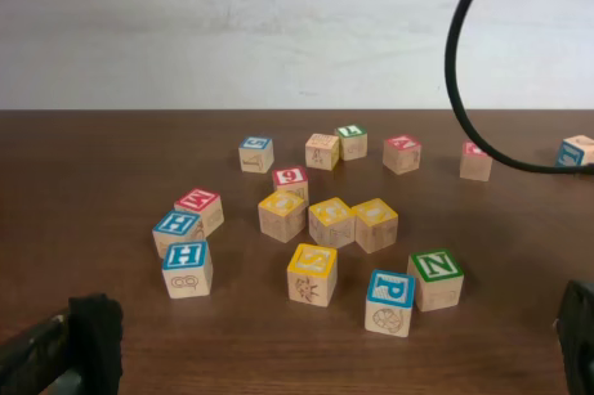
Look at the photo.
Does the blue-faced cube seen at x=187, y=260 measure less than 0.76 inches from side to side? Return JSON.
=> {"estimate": false}
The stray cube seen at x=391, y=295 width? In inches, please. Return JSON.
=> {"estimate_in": 1}
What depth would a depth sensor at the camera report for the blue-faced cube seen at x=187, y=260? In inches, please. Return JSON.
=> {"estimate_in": 12}
